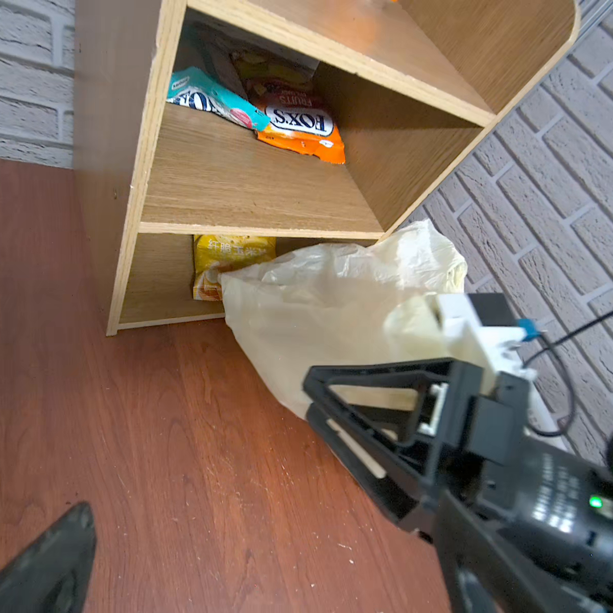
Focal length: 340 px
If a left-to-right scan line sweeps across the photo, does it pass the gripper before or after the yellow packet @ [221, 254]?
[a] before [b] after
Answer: [b] after
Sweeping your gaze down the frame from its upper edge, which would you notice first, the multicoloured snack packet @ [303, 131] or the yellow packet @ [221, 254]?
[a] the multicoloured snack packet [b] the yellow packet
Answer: [a] the multicoloured snack packet
